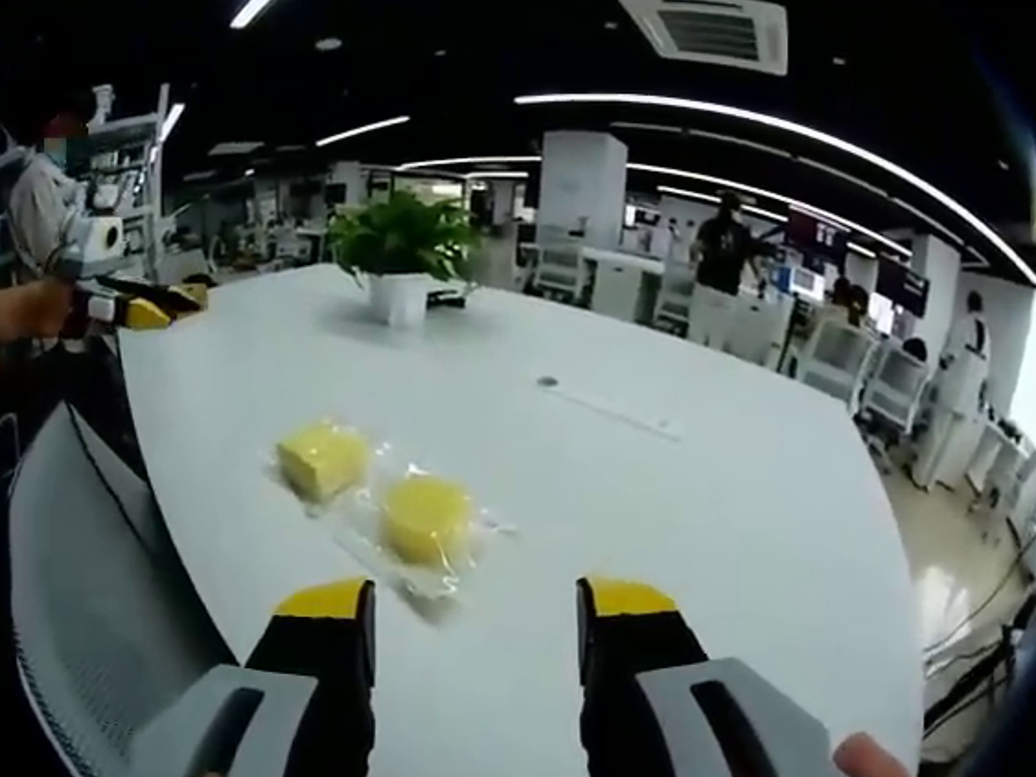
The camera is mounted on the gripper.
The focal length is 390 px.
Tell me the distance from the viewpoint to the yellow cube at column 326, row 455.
approx. 38.3 cm
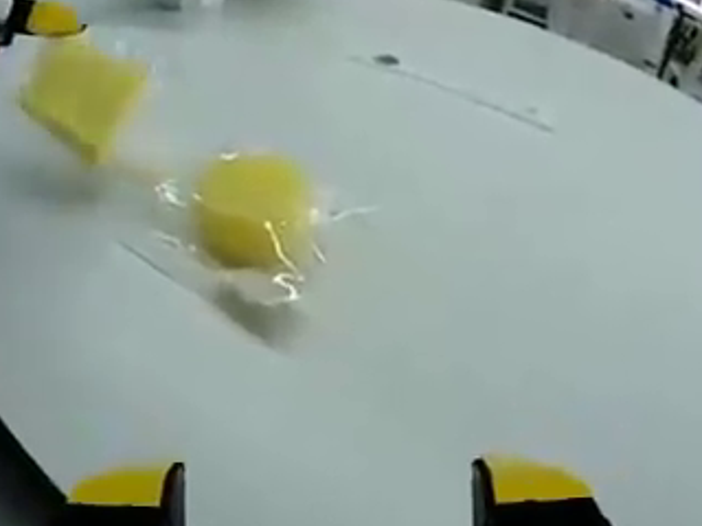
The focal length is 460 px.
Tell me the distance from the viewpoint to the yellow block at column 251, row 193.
approx. 29.2 cm
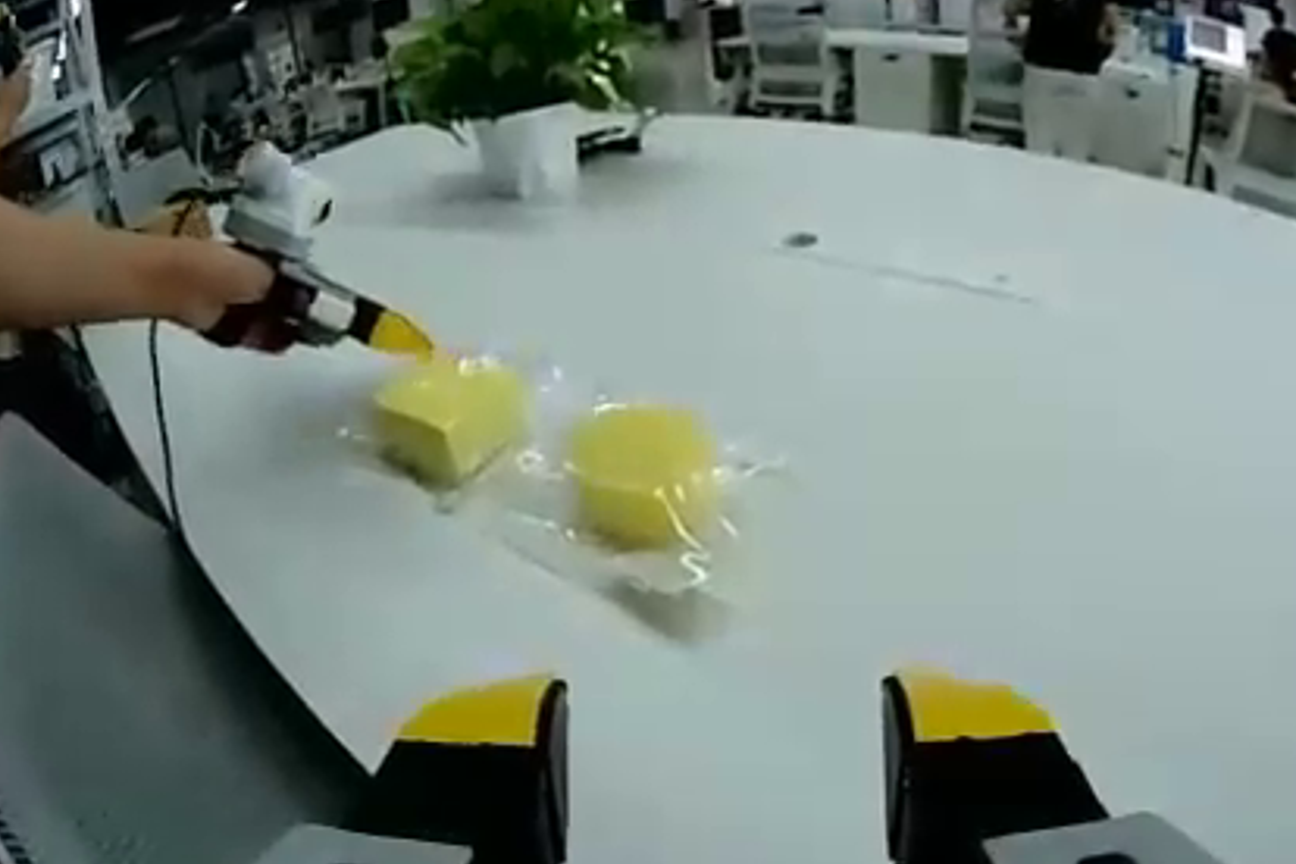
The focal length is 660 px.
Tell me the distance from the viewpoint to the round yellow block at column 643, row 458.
approx. 34.0 cm
